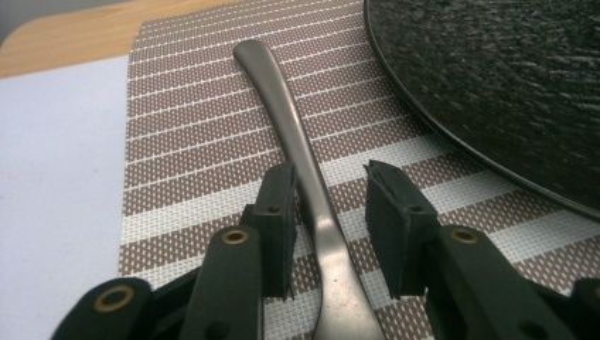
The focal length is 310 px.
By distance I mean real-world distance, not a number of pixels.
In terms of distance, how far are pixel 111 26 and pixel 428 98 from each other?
0.217 meters

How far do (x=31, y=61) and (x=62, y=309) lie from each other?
0.178 metres

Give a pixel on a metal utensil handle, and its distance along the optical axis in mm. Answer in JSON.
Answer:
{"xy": [283, 99], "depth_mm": 134}

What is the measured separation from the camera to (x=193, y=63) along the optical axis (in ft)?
0.519

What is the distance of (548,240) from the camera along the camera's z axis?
10.1cm

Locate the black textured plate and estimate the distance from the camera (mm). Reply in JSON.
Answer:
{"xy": [495, 78], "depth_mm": 122}

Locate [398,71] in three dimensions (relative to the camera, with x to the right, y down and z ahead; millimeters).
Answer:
(37, -36, 114)

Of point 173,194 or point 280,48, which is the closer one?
point 173,194

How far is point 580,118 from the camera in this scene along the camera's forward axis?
0.115 meters

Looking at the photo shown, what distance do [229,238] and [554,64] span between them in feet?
0.505

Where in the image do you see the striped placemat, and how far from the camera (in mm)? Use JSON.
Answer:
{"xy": [191, 142], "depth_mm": 131}

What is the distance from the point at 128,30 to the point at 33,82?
0.073 m

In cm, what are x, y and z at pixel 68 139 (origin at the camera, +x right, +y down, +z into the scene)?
(-10.3, -1.3, 13.5)

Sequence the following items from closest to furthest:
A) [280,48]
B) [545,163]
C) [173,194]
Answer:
[545,163] < [173,194] < [280,48]

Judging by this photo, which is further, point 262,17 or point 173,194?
point 262,17

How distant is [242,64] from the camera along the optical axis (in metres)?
0.151

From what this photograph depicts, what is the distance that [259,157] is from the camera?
125mm

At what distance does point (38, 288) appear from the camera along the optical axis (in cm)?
10.1

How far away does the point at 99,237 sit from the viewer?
11.0 centimetres

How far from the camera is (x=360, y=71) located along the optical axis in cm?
14.8
